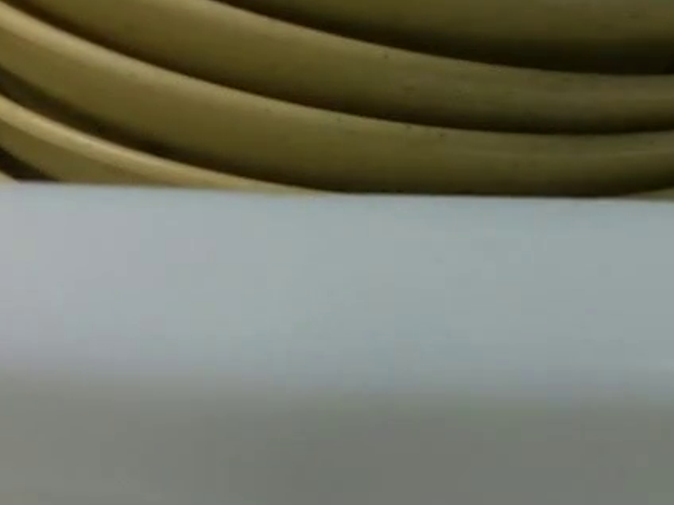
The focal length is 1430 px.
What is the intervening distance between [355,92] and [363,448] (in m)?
0.105

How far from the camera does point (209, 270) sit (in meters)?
0.130

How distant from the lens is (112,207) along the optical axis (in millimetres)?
136

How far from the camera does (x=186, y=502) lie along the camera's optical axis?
0.133 m

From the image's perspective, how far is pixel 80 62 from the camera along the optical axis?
9.13 inches

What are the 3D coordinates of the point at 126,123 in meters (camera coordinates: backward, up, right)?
(-0.238, 0.020, -0.033)

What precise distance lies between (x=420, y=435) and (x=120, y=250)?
1.27 inches

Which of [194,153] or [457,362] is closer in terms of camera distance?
[457,362]

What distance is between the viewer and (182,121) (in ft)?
0.755

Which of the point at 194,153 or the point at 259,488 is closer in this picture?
the point at 259,488

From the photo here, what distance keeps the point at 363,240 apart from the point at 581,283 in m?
0.020

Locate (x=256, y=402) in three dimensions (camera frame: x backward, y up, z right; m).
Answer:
(-0.122, -0.013, -0.007)

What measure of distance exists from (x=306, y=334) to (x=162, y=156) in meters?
0.121

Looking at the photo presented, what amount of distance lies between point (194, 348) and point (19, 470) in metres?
0.023

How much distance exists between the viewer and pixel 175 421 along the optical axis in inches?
4.93

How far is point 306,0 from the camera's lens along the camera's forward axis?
0.709 ft

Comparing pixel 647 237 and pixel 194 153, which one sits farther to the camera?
pixel 194 153

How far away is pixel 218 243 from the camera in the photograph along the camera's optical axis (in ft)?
0.434

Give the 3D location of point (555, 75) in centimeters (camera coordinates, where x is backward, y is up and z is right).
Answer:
(-21.7, 2.7, 3.3)

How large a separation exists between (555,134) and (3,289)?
118mm

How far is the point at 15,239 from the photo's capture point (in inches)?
5.25
